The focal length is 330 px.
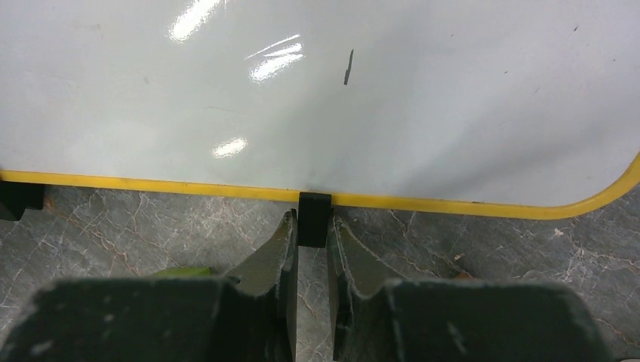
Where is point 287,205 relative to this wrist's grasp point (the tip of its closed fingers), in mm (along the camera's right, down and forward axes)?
(-14, -5, 17)

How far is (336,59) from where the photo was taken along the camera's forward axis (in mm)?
142

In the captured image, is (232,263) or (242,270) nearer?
(242,270)

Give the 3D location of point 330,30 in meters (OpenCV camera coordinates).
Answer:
(0.005, -0.065, 0.140)

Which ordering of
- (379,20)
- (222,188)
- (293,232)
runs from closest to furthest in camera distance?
(293,232), (379,20), (222,188)

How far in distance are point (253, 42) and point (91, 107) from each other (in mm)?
87

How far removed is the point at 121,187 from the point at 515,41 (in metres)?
0.194

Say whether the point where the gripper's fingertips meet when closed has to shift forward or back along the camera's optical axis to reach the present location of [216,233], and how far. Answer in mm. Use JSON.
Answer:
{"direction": "forward", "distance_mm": 20}

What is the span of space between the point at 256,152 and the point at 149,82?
0.061m

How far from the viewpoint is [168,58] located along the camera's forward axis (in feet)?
0.496

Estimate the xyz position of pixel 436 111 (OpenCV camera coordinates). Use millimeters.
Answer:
(52, -31, 143)

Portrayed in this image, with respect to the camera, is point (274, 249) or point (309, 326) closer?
point (274, 249)

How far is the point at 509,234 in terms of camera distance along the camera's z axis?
0.156m

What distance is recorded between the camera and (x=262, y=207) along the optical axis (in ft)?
0.550

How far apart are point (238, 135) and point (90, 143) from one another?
0.076 meters

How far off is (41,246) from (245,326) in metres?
0.195

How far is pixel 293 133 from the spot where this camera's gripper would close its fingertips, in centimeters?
4.1

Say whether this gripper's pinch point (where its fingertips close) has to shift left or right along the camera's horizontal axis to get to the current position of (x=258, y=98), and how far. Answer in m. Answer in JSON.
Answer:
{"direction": "left", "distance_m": 0.026}

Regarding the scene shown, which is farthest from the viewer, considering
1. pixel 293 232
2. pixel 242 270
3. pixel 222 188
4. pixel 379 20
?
pixel 222 188

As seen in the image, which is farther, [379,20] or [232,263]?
[232,263]

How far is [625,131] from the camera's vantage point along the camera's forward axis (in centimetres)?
14.0

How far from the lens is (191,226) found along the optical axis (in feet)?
0.562

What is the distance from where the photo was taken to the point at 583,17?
0.130m

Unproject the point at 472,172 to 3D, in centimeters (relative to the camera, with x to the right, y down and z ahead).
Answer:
(7.0, -0.4, 14.8)

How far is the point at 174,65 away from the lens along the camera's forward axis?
5.96 inches

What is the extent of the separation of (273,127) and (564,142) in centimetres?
13.0

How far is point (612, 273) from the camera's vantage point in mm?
151
